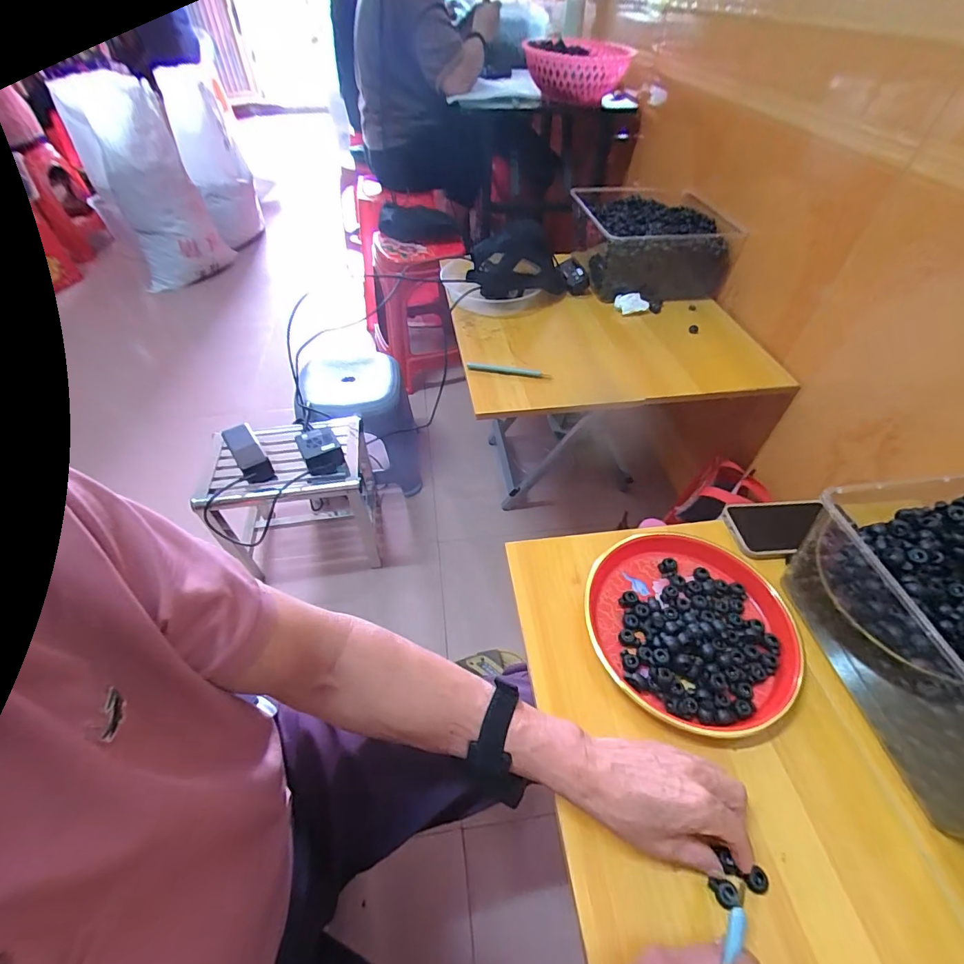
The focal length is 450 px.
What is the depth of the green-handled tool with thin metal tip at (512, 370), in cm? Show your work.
Edge pixels: (465, 366), (547, 376)
Real size ≈ 14.8 cm
Apparent size = √((547 - 465)² + (376 - 366)²) = 83 px
Depth = focal length · real size / apparent size = 450 · 14.8 / 83 = 80.2 cm
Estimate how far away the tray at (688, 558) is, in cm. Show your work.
Edge pixels: (588, 634), (800, 634)
Real size ≈ 23.5 cm
Apparent size = 800 - 588 = 212 px
Depth = focal length · real size / apparent size = 450 · 23.5 / 212 = 49.9 cm
